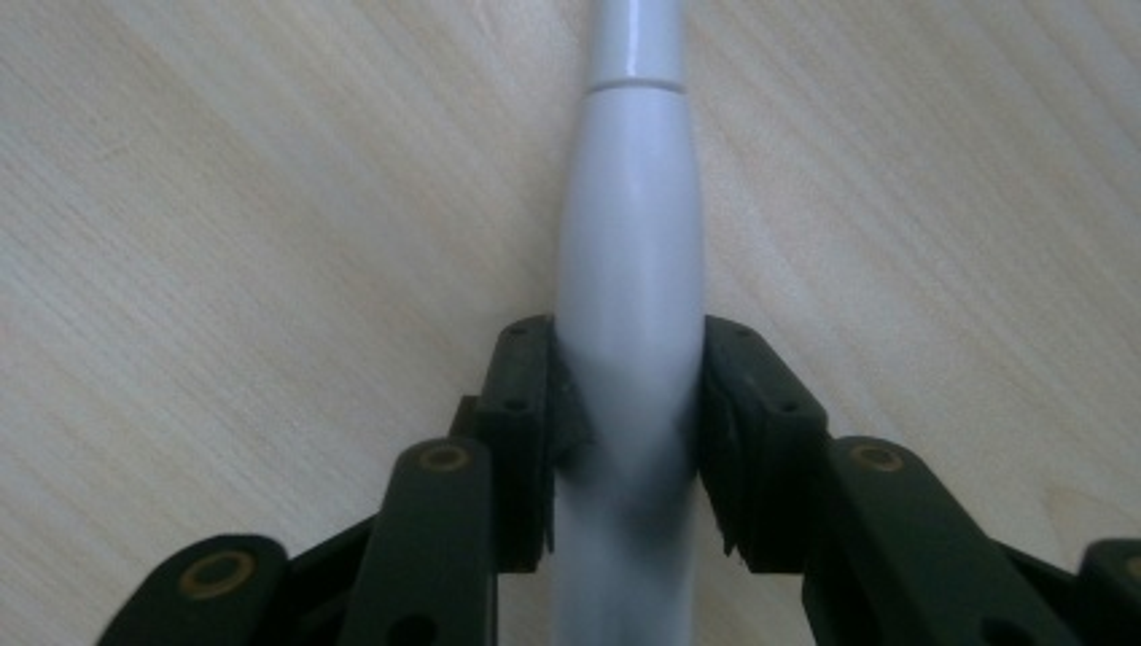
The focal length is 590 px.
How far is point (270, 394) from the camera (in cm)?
11.4
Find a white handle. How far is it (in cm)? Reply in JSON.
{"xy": [633, 203], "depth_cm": 8.0}
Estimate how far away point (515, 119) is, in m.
0.11
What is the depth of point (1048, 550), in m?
0.12
